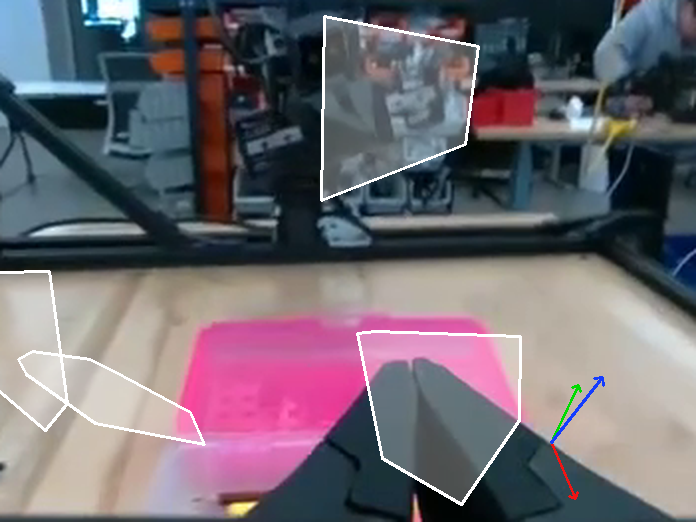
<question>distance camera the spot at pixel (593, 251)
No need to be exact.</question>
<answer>77 cm</answer>
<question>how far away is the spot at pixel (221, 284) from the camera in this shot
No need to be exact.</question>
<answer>68 cm</answer>
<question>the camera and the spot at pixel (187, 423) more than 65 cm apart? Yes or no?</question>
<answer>no</answer>
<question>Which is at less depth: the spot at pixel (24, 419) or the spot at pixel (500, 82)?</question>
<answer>the spot at pixel (24, 419)</answer>
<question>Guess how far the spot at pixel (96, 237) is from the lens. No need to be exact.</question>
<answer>77 cm</answer>
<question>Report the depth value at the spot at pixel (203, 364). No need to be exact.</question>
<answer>48 cm</answer>
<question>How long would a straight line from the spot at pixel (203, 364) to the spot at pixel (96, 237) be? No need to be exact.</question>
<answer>36 cm</answer>
